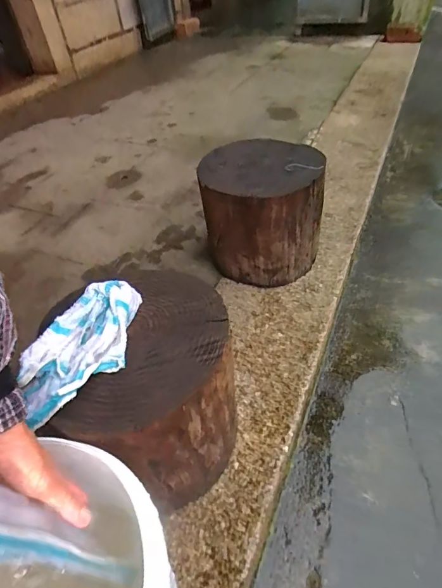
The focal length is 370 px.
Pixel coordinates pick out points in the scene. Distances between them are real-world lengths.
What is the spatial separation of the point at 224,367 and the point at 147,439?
0.390 ft

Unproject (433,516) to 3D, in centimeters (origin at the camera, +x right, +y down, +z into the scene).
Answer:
(34.4, 36.1, 59.9)

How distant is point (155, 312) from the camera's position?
0.507 metres

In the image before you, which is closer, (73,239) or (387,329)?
(387,329)

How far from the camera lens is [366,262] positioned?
1.061 metres

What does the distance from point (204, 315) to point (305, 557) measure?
423mm

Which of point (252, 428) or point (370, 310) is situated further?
point (370, 310)

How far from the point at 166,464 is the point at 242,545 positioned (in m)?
0.184

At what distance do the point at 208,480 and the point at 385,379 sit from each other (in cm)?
45.2

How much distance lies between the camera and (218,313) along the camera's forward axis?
49.1 centimetres

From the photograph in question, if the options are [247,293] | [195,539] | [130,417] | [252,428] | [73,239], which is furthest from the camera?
[73,239]

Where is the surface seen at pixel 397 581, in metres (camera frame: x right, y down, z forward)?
(0.260, 0.424, 0.543)

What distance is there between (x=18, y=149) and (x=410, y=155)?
1.929 metres

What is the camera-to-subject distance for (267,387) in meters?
0.687

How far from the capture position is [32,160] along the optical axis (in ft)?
5.593

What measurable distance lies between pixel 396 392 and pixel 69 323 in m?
0.659

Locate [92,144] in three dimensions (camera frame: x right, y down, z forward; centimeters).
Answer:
(-60.0, -69.7, 171.9)

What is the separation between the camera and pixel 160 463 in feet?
1.455

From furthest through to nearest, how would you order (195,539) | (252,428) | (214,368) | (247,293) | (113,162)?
(113,162) → (247,293) → (252,428) → (195,539) → (214,368)

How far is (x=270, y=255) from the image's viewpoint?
80.4cm

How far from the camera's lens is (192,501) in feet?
1.832

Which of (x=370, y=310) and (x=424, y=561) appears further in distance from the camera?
(x=370, y=310)

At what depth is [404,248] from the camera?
1.119 meters
